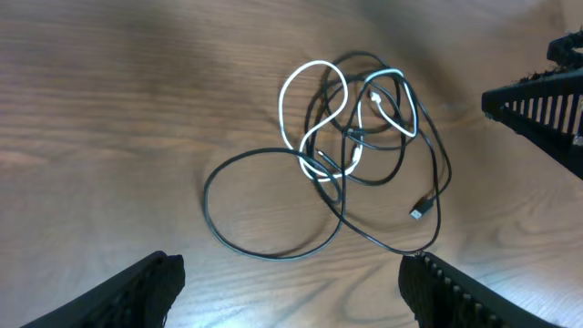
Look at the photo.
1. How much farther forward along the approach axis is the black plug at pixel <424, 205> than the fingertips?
308mm
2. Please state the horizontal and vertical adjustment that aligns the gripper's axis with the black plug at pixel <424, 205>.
199mm to the right / 183mm down
